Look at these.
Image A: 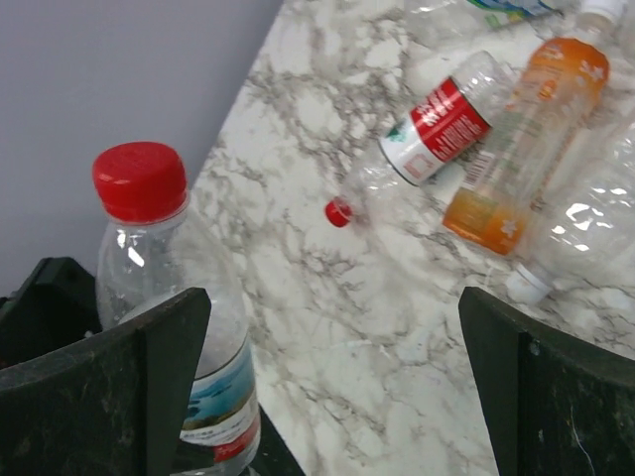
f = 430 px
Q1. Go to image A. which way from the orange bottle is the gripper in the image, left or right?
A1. Left.

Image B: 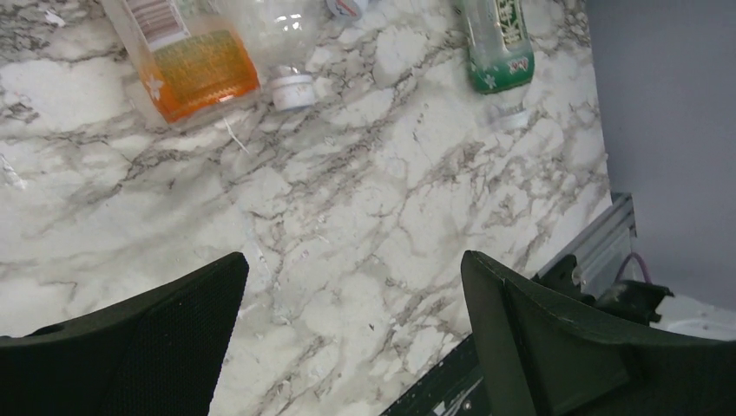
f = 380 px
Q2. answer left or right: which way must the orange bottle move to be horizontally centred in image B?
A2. Right.

